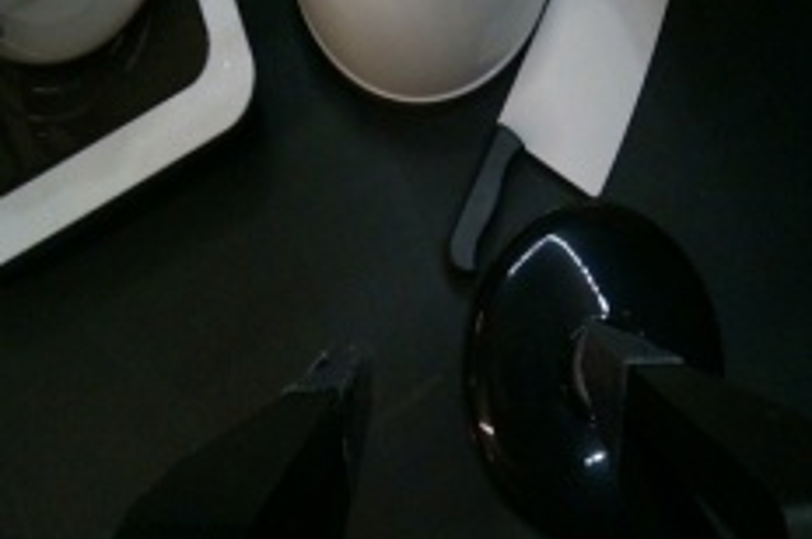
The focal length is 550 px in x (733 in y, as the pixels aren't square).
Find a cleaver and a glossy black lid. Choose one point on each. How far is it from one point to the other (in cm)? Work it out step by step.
Cleaver: pixel (603, 22), depth ~ 23.6 cm
Glossy black lid: pixel (530, 386), depth ~ 22.0 cm
Gap in the image plane ~ 12.0 cm
Depth gap = 23.6 - 22.0 = 1.6 cm
Total distance = sqrt(gap in the image plane**2 + depth gap**2) = sqrt(12.0**2 + 1.6**2) = 12.1 cm
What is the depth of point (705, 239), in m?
0.232
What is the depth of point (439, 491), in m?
0.221
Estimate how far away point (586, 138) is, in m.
0.233
